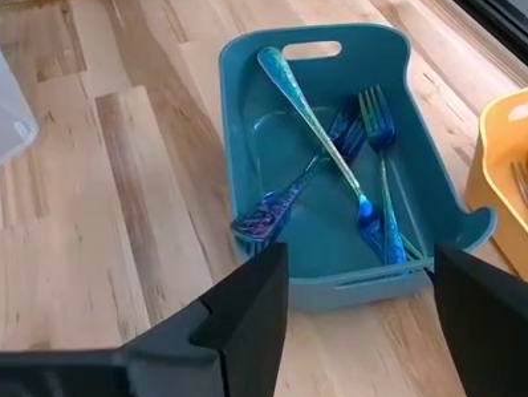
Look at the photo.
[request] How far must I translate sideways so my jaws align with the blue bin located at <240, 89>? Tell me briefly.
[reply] Looks like 7.6 centimeters left.
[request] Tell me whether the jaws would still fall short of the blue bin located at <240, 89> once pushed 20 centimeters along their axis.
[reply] Yep
